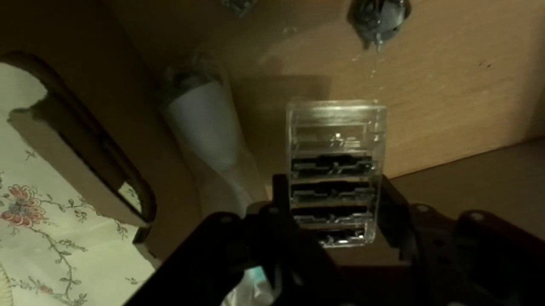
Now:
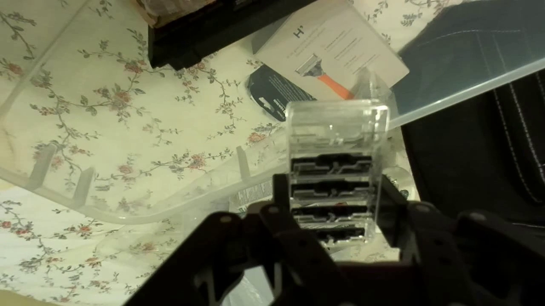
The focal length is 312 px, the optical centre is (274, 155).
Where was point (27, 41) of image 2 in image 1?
[69, 266]
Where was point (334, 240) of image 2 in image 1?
moved
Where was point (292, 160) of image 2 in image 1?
moved
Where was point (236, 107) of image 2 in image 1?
out of view
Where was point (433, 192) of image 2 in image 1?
out of view
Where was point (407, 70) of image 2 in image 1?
out of view
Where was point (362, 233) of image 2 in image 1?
moved
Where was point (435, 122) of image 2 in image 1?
out of view
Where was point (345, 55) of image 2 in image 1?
out of view
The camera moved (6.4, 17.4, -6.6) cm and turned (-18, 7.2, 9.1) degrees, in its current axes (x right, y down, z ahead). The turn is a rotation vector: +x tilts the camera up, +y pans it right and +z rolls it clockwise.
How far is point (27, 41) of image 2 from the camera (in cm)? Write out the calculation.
Match in image 1: (69, 266)
Lens distortion: small
Corrected for the turn = (69, 266) rotated by (18, -7.2, -9.1) degrees = (40, 203)
Disparity in y = 203 - 41 = 162 px
Pixels from centre = 203 - 155 = 48 px
Depth = (focal length * move down - pixels from centre * move ahead) / disparity = (312 * 17.4 - 48 * (-6.6)) / 162 = (5428.8 - (-316.8)) / 162 = 5745.6 / 162 = 35.5 cm
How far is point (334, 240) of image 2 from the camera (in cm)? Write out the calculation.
Match in image 1: it moved, so can't triangulate
Estimated depth: about 15.7 cm
